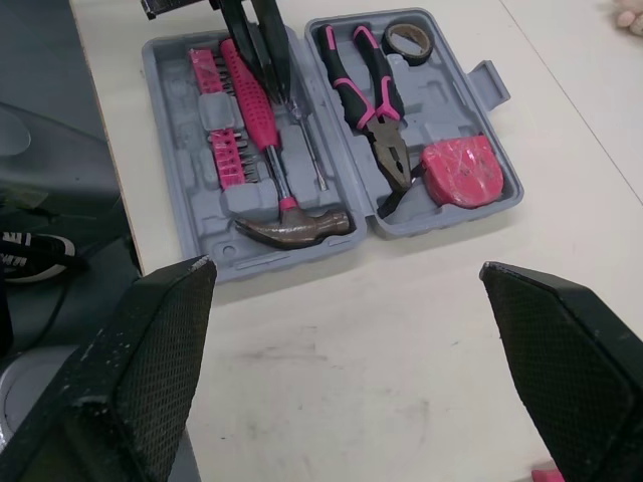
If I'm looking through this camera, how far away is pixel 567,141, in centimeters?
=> 34 cm
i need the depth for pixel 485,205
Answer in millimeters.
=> 283 mm
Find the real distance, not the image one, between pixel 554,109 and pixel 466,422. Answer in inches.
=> 11 in
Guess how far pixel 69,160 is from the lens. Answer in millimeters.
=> 386 mm
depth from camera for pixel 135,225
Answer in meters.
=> 0.26 m
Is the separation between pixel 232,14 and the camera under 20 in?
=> yes
